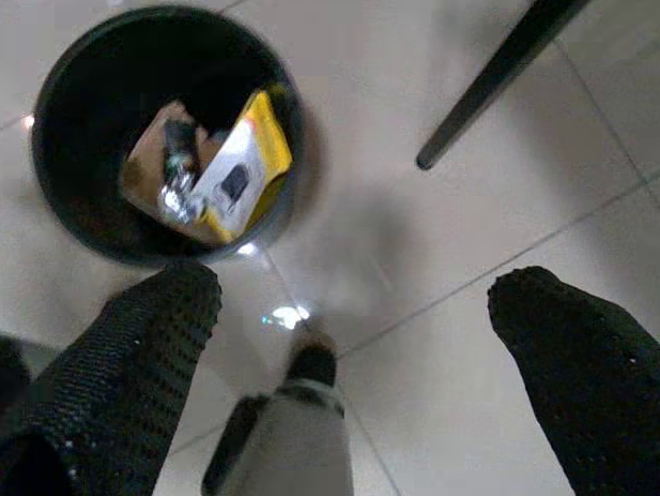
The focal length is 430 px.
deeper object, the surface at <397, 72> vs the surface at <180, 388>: surface at <397, 72>
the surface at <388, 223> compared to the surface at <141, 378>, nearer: surface at <141, 378>
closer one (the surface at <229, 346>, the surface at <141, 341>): surface at <141, 341>
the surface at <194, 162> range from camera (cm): 55.4
